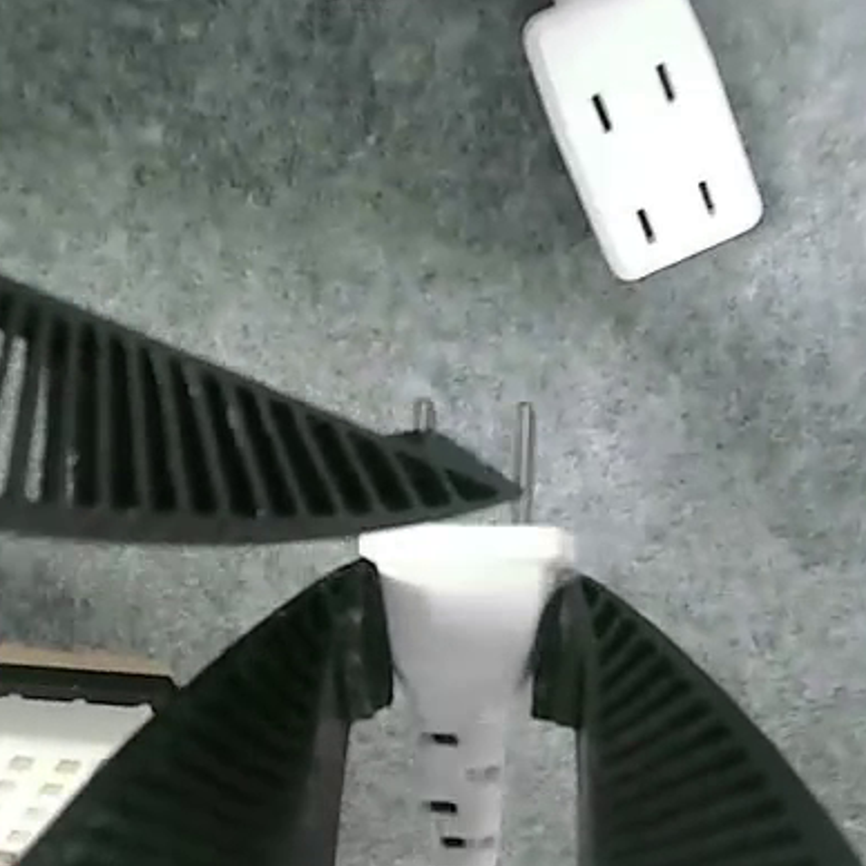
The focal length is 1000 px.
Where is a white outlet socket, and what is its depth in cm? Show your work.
Position in the image: (648, 117)
Opposite edges: (553, 134), (717, 67)
Size in pixels = sqrt((717 - 553)^2 + (134 - 67)^2) = 177 px
Physical size: about 3.0 cm
Depth = focal length * physical size / size in pixels = 1000 * 3.0 / 177 = 16.9 cm
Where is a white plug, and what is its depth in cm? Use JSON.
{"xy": [456, 619], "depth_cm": 11.4}
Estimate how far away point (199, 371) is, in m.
0.091
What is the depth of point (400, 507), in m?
0.102
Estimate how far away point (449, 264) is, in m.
0.205
